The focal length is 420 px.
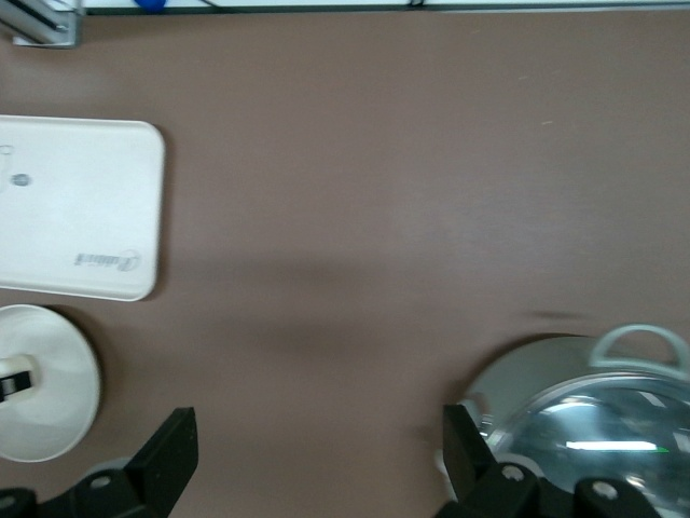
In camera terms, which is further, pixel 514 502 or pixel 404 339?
pixel 404 339

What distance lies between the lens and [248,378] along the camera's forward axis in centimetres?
49.9

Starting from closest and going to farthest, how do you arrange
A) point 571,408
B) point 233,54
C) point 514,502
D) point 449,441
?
point 514,502, point 449,441, point 571,408, point 233,54

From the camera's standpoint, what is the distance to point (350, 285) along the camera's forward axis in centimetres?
47.8

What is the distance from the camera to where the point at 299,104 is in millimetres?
480

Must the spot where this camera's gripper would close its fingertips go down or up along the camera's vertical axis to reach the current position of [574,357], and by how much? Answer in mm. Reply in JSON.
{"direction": "down", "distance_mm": 26}

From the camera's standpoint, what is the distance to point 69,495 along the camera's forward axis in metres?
0.100

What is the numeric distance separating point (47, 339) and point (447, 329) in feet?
1.638

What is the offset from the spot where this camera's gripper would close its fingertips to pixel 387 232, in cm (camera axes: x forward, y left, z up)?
(30.7, -5.6, 9.1)

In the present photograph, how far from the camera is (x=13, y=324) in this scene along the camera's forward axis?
1.746 ft

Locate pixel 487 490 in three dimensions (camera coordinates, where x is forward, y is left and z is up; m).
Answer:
(0.098, -0.033, -0.054)

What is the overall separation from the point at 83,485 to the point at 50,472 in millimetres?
590

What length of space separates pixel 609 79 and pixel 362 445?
48.2cm

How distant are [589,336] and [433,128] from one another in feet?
0.918

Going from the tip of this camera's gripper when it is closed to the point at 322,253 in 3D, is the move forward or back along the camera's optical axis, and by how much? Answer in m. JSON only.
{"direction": "forward", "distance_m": 0.318}

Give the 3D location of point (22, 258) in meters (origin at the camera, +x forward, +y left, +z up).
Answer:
(0.533, 0.420, 0.003)

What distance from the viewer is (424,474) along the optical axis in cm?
47.3

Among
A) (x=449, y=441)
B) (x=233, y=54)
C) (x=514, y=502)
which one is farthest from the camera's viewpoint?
(x=233, y=54)

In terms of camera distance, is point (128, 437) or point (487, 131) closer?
point (487, 131)

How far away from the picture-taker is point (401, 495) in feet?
1.565

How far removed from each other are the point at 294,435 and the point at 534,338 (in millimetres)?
295

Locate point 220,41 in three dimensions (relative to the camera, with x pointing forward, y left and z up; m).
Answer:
(0.492, 0.151, 0.260)

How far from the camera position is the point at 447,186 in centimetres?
46.0

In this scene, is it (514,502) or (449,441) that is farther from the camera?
(449,441)

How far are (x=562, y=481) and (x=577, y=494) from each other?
383 mm

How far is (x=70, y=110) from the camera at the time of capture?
1.709ft

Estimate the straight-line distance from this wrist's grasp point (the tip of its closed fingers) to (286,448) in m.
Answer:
0.375
